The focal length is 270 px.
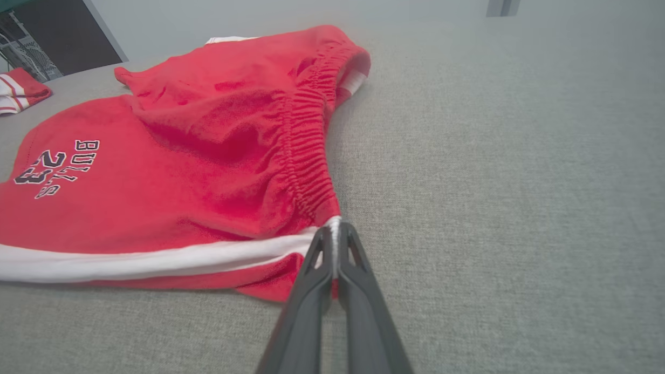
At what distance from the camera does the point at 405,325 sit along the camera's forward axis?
0.357 feet

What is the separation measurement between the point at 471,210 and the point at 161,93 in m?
0.25

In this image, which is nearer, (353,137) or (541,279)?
(541,279)

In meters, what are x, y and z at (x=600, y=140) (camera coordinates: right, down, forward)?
(0.162, -0.028, 0.157)

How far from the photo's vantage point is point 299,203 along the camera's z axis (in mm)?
123

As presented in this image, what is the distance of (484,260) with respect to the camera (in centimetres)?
12.0

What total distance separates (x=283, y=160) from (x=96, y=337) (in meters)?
0.12

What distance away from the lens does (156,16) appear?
64.3cm

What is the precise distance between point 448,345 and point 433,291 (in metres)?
0.02

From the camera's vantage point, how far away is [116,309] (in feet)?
0.42

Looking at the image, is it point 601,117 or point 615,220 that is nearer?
point 615,220

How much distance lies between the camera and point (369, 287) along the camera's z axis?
0.07 m

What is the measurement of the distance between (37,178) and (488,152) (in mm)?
315

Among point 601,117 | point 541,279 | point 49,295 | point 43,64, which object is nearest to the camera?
point 541,279

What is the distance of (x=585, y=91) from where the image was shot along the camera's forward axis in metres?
0.19

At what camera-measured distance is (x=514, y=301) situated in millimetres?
108

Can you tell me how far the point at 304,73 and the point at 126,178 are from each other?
0.14m

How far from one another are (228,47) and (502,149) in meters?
0.28

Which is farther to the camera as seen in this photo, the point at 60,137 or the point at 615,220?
the point at 60,137

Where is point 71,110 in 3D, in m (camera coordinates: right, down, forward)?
(-0.234, -0.069, 0.229)

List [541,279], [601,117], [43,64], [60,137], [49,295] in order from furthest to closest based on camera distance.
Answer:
[43,64], [60,137], [601,117], [49,295], [541,279]

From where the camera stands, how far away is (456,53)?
254 millimetres

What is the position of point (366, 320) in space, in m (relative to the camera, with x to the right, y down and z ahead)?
(0.008, 0.031, 0.062)
